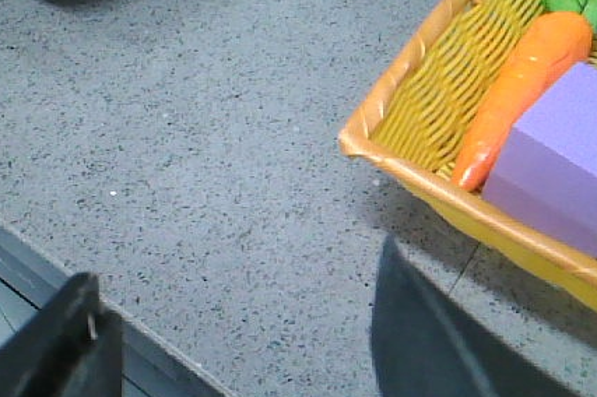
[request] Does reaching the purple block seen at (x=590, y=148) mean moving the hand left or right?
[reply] Right
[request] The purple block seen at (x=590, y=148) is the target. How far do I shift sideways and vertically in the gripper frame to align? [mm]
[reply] 155 millimetres right and 44 millimetres down
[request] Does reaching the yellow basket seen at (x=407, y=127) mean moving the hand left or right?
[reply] Right
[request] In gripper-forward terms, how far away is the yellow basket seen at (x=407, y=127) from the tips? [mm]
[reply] 230 millimetres
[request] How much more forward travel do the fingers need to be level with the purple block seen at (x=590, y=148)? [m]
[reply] 0.186 metres
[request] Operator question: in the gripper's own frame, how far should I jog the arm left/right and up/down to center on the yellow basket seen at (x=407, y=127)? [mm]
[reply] 86 millimetres right and 51 millimetres down
